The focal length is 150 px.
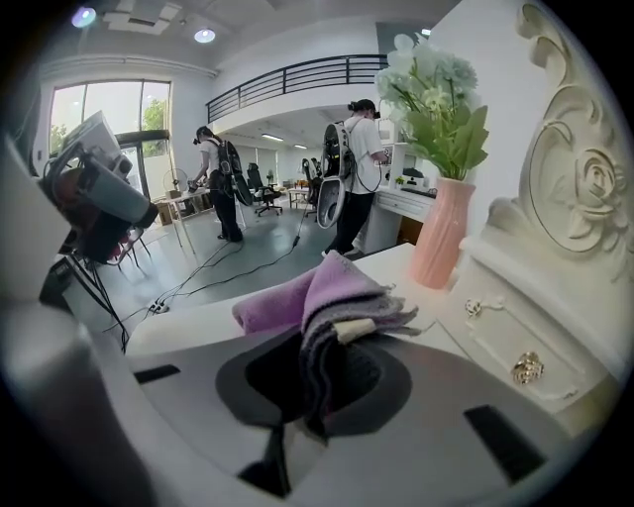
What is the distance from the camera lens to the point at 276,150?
4.243 m

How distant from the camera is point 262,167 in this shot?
4.322 meters

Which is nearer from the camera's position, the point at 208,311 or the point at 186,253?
the point at 208,311

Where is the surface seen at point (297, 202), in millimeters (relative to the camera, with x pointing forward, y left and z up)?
(3790, 474, 1264)

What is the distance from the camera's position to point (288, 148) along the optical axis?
424.5cm

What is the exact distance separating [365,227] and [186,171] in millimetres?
5313

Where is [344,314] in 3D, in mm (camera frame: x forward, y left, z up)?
(76, -15, -34)

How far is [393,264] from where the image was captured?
212 millimetres

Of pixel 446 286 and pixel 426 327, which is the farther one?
pixel 446 286

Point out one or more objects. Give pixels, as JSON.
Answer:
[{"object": "cloth", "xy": [320, 294]}]

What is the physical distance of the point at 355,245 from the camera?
1868 mm

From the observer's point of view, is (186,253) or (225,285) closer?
(225,285)

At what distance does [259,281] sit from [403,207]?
57.66 inches

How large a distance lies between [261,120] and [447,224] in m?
4.641

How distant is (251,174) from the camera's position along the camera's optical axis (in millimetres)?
2888

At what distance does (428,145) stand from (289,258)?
1659 mm

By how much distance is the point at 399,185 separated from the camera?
1.547 meters

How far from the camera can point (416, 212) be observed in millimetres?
1045
